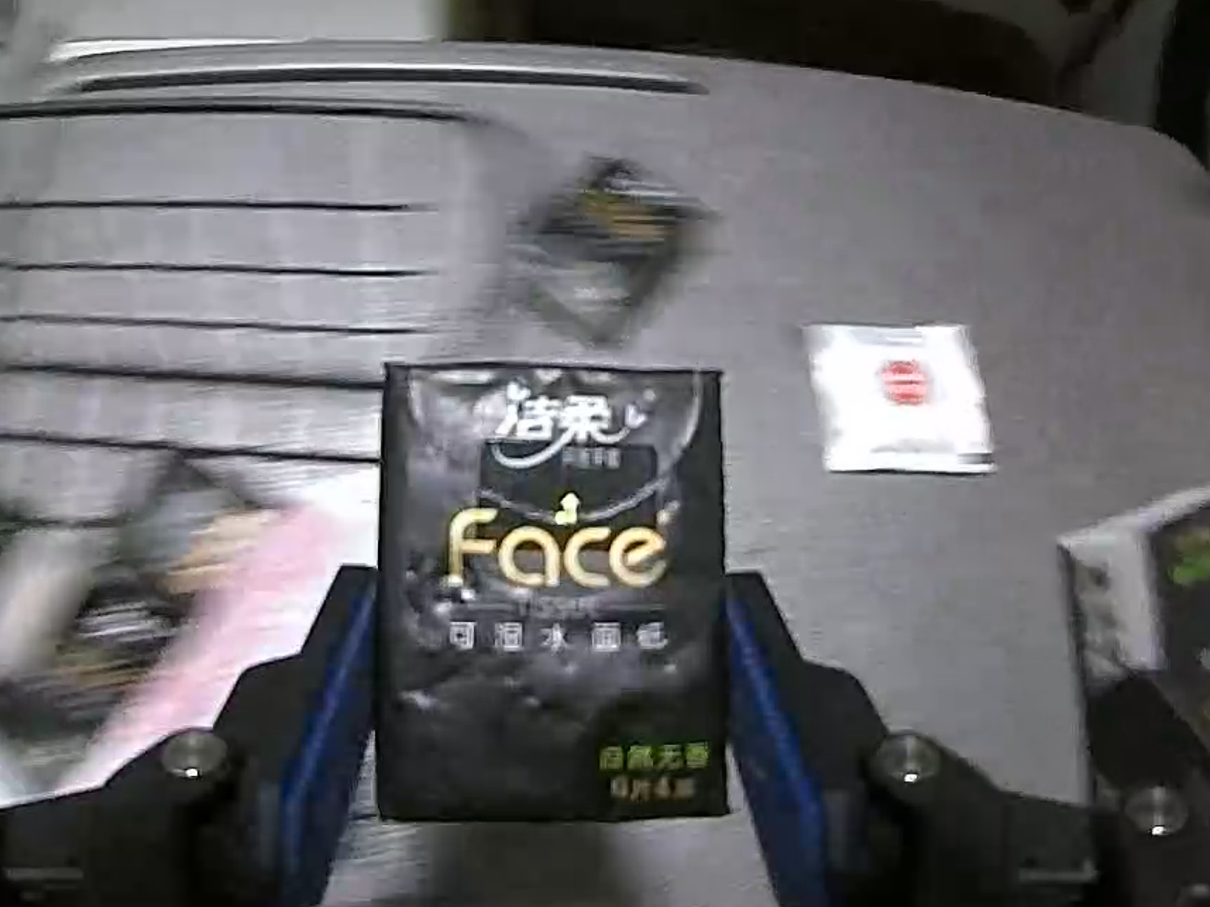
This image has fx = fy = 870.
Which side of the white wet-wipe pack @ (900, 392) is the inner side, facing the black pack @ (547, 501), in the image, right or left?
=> Left
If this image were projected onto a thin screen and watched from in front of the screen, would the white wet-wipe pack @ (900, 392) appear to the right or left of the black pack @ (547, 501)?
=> Right
